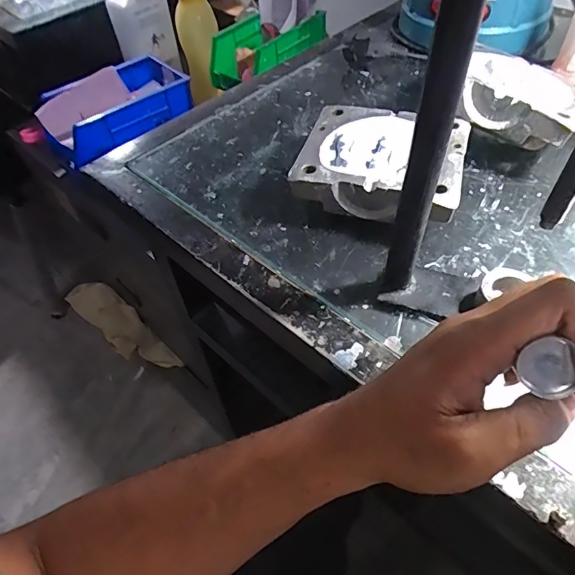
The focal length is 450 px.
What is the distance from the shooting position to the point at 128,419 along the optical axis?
3.666 feet

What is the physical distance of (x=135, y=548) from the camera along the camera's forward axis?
0.844 feet

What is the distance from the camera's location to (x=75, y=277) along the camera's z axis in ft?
4.628

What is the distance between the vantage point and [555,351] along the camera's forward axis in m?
0.182

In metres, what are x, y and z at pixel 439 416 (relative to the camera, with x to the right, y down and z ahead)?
(0.065, 0.055, 0.191)

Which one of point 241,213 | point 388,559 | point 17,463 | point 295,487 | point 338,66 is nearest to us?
point 295,487

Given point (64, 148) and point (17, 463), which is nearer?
point (64, 148)

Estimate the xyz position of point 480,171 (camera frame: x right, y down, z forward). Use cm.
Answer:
(17.1, -10.3, 40.3)

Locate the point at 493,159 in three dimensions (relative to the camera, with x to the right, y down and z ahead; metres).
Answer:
(0.186, -0.116, 0.412)

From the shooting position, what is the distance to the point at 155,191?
410 millimetres

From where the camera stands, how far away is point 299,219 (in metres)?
0.374

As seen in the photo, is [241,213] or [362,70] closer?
[241,213]

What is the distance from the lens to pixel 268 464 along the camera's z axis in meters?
0.245

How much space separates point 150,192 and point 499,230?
300 mm

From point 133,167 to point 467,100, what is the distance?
302 millimetres

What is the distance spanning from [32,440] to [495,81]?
1256 mm

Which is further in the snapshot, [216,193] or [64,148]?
[64,148]

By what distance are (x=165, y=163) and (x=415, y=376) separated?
328 millimetres

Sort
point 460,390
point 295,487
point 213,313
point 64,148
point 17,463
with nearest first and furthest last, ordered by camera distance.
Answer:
point 460,390
point 295,487
point 213,313
point 64,148
point 17,463

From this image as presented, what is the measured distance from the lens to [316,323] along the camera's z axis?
1.017 ft

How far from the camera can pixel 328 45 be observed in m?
0.571

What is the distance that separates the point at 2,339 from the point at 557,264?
1.557 metres

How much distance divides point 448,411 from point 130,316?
87.9 centimetres
